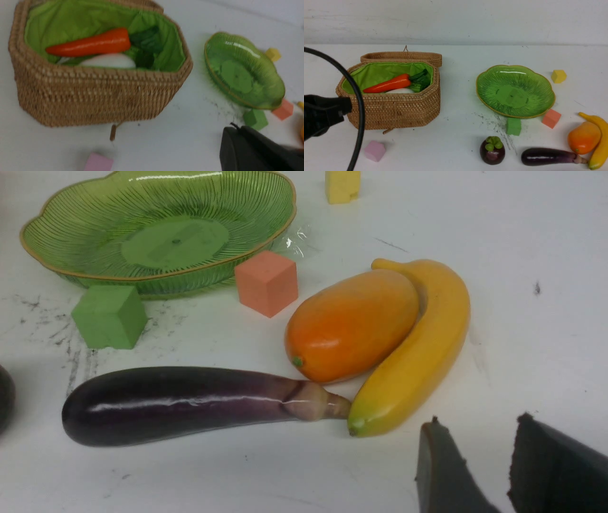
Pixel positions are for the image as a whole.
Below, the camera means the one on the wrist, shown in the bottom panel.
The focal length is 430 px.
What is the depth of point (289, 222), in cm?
37.3
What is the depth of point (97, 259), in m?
0.41
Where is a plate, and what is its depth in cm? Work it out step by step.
Position in the image: (190, 278)
Opposite edges: (20, 235), (281, 235)
Apparent span = 281 − 20 = 261 px
Physical span ≈ 22.6 cm
Distance = focal length × physical span / apparent span = 430 × 22.6 / 261 = 37.2 cm
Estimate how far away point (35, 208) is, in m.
0.51
